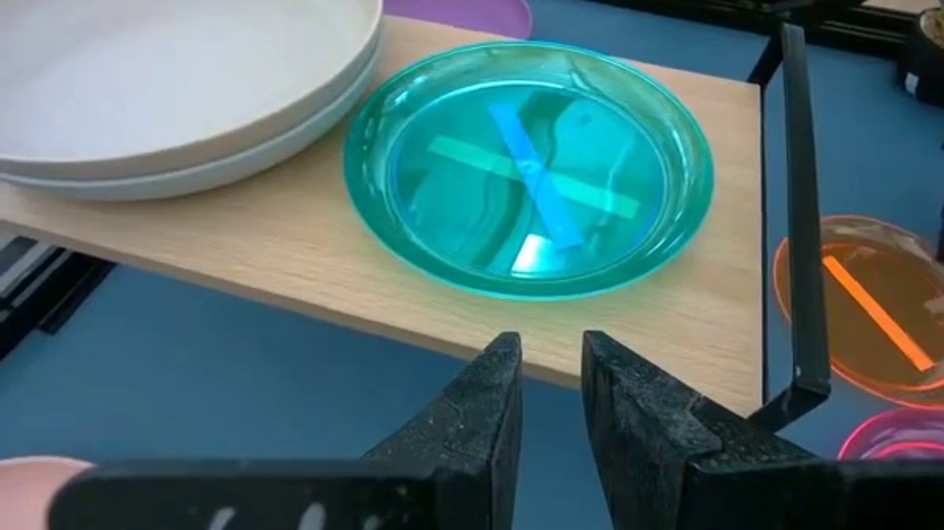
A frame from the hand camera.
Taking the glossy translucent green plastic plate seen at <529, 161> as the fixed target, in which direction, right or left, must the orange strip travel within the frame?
Left
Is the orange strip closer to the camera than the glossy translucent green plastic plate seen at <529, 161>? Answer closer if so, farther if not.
Farther
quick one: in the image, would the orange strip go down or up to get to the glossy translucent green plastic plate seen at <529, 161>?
Up
